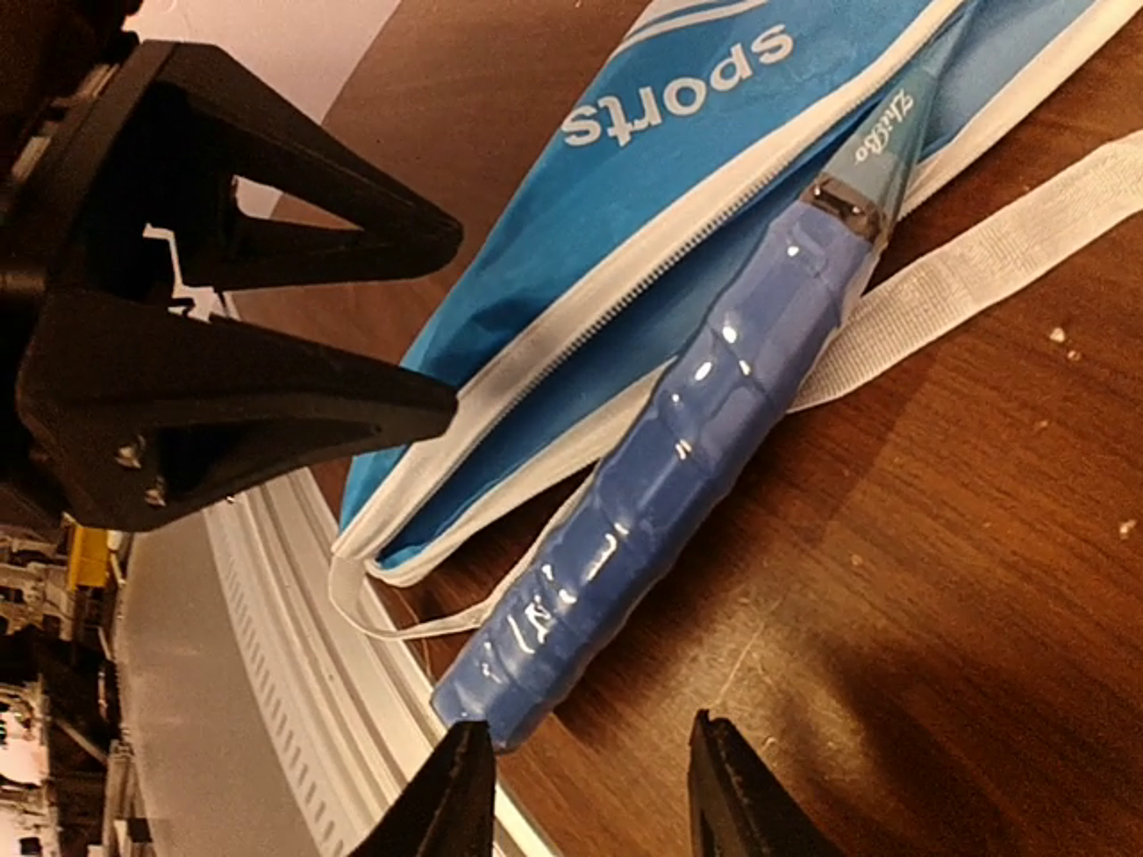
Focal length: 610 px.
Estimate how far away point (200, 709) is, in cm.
34.9
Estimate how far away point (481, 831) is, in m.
0.078
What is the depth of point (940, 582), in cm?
11.0
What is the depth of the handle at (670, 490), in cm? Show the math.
True size: about 2.5 cm
Opposite edges: (614, 450), (707, 517)
Apparent size = sqrt((707 - 614)^2 + (517 - 450)^2) = 115 px
Distance = focal length * true size / apparent size = 610 * 2.5 / 115 = 13.3 cm
